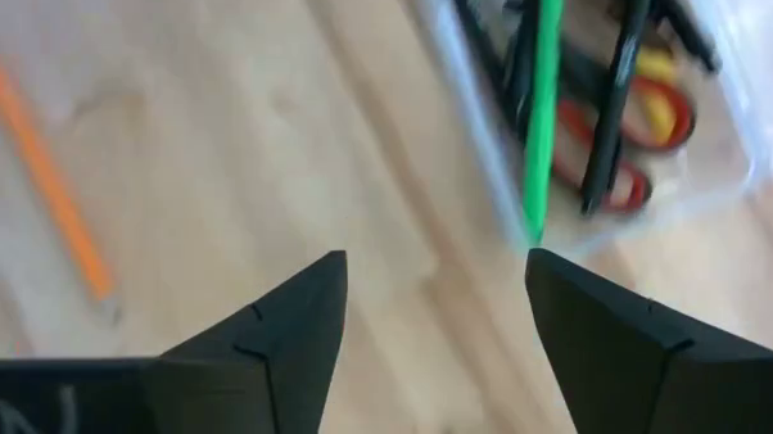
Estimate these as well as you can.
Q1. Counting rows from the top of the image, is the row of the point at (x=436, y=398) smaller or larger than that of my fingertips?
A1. larger

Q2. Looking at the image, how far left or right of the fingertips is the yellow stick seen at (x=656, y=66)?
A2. right 0.118m

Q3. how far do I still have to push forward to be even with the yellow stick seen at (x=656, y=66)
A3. 0.131m

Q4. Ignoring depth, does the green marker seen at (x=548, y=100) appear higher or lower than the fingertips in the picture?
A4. higher

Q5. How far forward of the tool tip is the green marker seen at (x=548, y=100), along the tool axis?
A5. 0.102m

